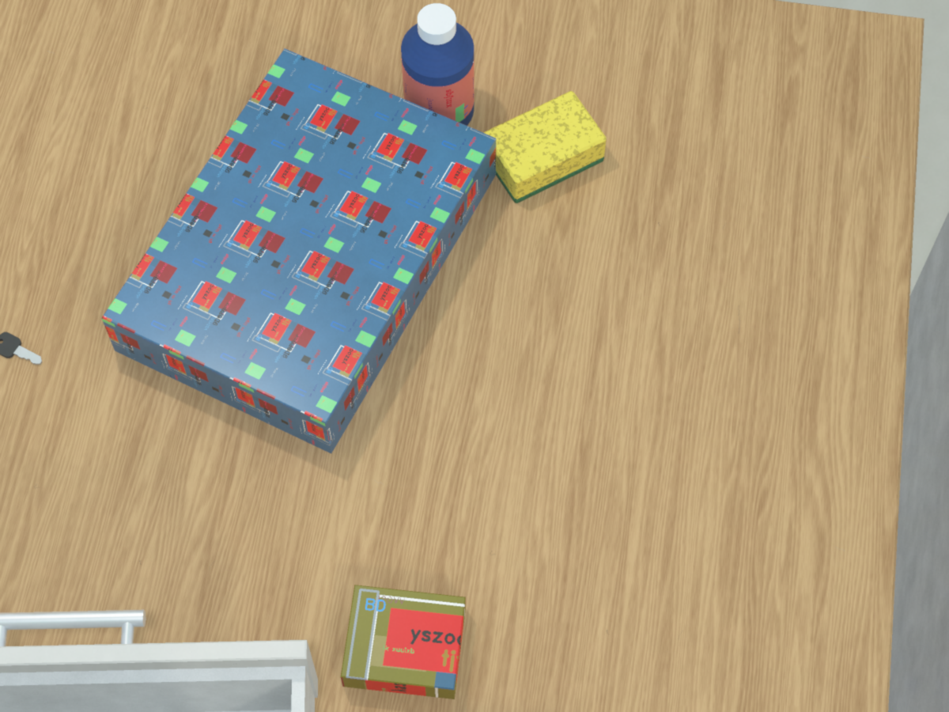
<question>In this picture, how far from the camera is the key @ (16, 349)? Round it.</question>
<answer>1.4 metres from the camera.</answer>
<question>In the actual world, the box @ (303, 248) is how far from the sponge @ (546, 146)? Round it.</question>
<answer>Just about 0.2 metres.</answer>
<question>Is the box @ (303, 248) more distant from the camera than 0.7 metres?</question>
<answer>Yep</answer>
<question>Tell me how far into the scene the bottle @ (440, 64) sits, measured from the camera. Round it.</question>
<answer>About 1.4 metres from the camera.</answer>
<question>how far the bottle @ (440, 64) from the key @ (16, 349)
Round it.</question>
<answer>Approximately 0.4 metres.</answer>
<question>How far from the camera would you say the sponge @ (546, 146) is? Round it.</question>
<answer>Around 1.4 metres.</answer>
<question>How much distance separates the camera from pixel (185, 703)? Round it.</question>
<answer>Pixel (185, 703) sits about 1.1 metres away.</answer>
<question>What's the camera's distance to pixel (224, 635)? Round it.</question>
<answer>Estimated at 1.3 metres.</answer>
